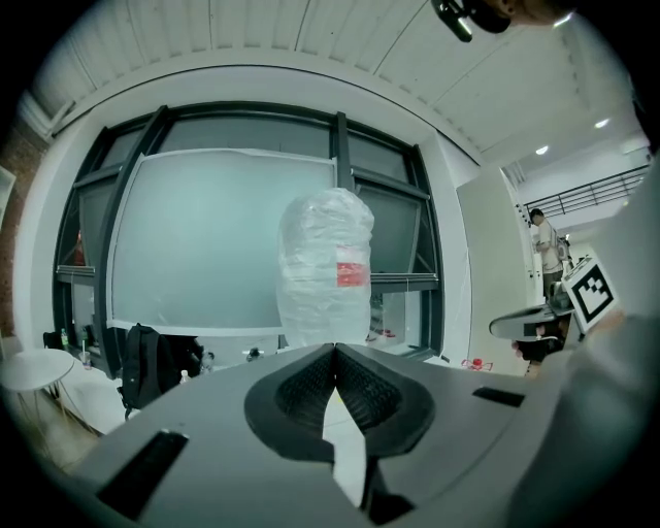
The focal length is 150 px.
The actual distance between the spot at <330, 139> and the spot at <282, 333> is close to 159.9 centimeters.
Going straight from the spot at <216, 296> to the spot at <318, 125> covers 163.3 centimeters.
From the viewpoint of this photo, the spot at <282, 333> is 85.7 centimeters away.
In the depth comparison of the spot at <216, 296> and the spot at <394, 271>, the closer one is the spot at <216, 296>.
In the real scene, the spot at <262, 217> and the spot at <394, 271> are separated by 107.6 centimeters, point to point.
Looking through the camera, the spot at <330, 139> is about 118.4 centimeters away.
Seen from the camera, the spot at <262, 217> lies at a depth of 89.0 centimeters.
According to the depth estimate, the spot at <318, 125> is 116.6 centimeters from the camera.
